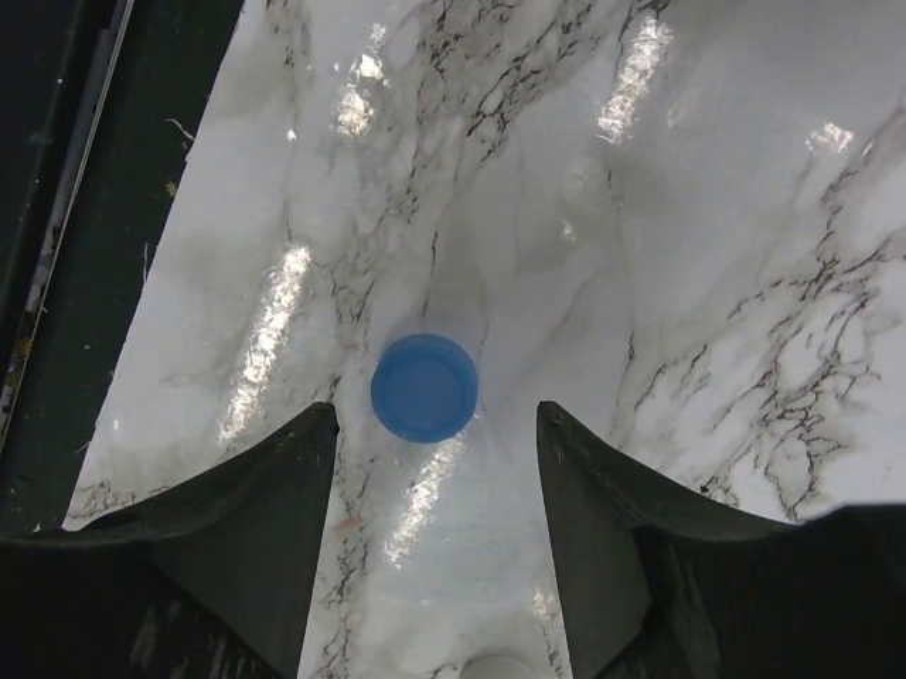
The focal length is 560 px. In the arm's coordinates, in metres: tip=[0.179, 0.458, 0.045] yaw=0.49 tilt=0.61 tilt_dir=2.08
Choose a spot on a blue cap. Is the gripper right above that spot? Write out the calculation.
Blue cap: pixel (426, 386)
Spot straight below the gripper: (437, 393)
Offset right in the image ≈ -0.004 m
Offset up in the image ≈ 0.002 m
Image right, in the arm's axes = (cos(yaw), sin(yaw)) = (cos(0.49), sin(0.49)) = (0.882, 0.471)
Image up, in the arm's axes = (-sin(yaw), cos(yaw)) = (-0.471, 0.882)
Move = offset right × image right + offset up × image up = -0.004 × (0.882, 0.471) + 0.002 × (-0.471, 0.882) = (-0.004, 0.000) m
Target = tip + move = (0.179, 0.458) + (-0.004, 0.000) = (0.175, 0.458) m
Distance to move = √((-0.004)² + 0.000²) = 0.004 m
Lined up (within 0.02 m)? 0.004 < 0.02, so yes
